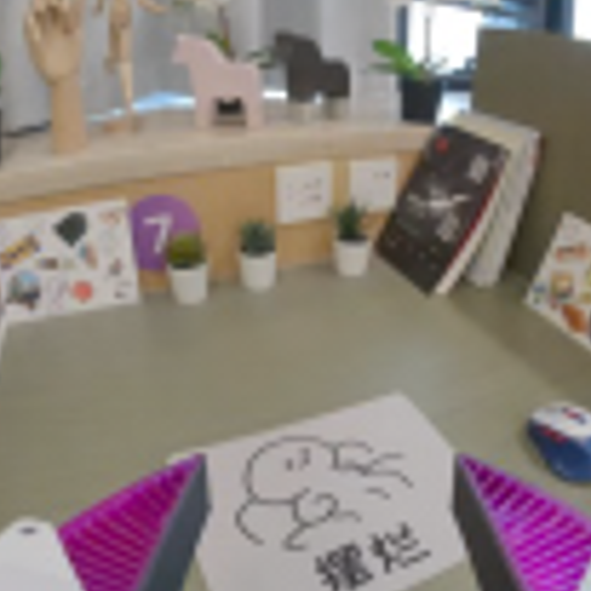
### Where along the depth axis is the green table at [25, 433], counting from the camera?
Approximately 47.1 centimetres

### Where along the depth axis is the wooden hand model at [65, 65], counting from the camera?
Approximately 59.7 centimetres

### Where along the depth axis is pixel [54, 547], counting from the camera?
Approximately 9.2 centimetres

